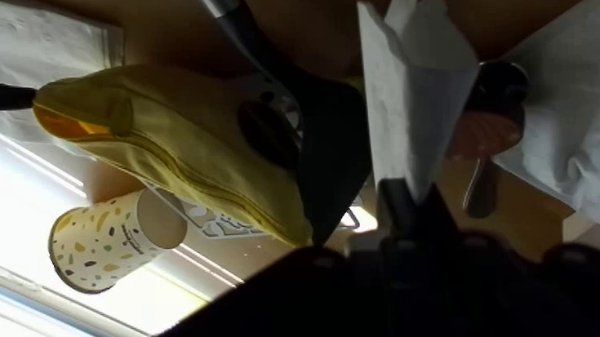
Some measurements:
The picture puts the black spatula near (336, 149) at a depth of 13.5 inches.
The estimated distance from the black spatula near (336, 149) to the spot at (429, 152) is 7.5 inches.
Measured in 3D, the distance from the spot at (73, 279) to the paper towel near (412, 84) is 17.6 inches.
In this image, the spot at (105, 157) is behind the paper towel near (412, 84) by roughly 9.5 inches.
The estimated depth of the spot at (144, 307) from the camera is 30.1 inches.
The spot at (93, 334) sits 31.2 inches from the camera.
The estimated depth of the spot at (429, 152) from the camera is 6.0 inches.
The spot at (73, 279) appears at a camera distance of 20.4 inches.
